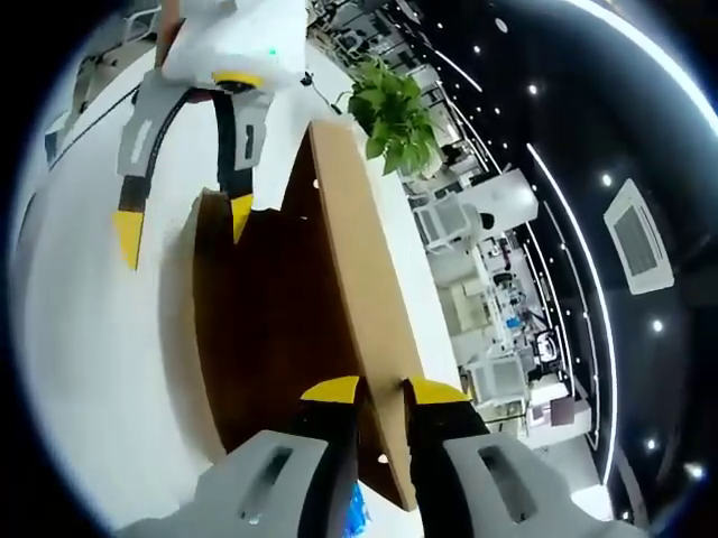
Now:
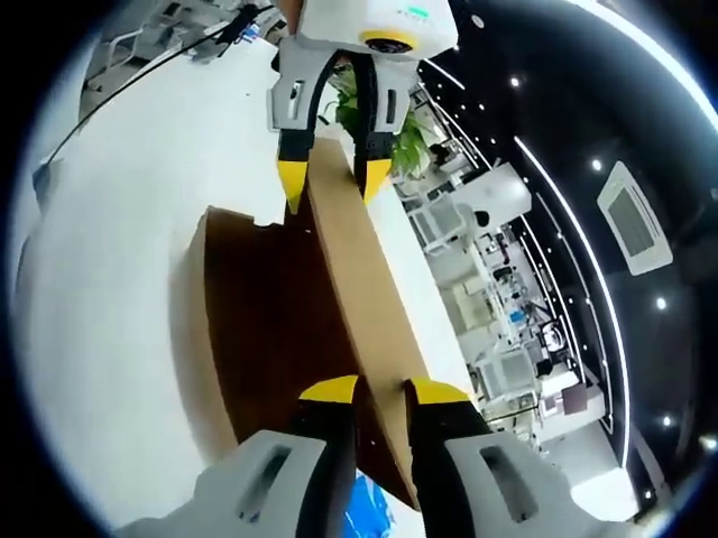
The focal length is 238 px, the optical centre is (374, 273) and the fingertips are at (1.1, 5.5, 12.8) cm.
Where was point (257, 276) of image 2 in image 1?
[250, 261]
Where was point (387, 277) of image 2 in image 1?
[391, 273]
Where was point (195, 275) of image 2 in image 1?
[186, 258]
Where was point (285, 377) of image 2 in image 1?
[275, 370]
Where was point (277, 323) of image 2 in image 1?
[268, 311]
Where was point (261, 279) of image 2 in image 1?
[254, 264]
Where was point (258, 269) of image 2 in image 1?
[251, 254]
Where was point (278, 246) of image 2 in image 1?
[273, 232]
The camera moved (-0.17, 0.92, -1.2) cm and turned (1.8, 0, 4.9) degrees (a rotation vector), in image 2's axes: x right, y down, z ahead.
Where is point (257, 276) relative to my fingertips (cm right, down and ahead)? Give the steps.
Same point in image 1: (250, 261)
Lens distortion: small
With the camera's turn undone = (250, 261) rotated by (-1.8, 0, -4.9) degrees = (250, 279)
Disparity in x = 250 - 257 = -7 px, too small to triangulate
Estimated depth ≈ 31.0 cm
Right of the camera ≈ -16.8 cm
Down from the camera ≈ 0.4 cm
From the fingertips = (right, down, depth) - fingertips = (-16.8, 0.4, 31.0) - (1.1, 5.5, 12.8) = (-17.9, -5.1, 18.2) cm
If I closed now, would that point be between the fingertips? no
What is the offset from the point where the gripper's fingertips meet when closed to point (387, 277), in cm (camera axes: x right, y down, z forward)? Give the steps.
Same point in image 1: (391, 273)
Lens distortion: small
With the camera's turn undone = (391, 273) rotated by (-1.8, 0, -4.9) degrees = (391, 279)
Disparity in x = 391 - 387 = 4 px, too small to triangulate
Estimated depth ≈ 14.1 cm
Right of the camera = (x - centre x) * depth / focal length = (387 - 374) * 14.1 / 238 = 0.8 cm
Down from the camera = (y - centre y) * depth / focal length = (277 - 273) * 14.1 / 238 = 0.2 cm
From the fingertips = (right, down, depth) - fingertips = (0.8, 0.2, 14.1) - (1.1, 5.5, 12.8) = (-0.3, -5.3, 1.3) cm
If I closed now, would that point be between the fingertips? no
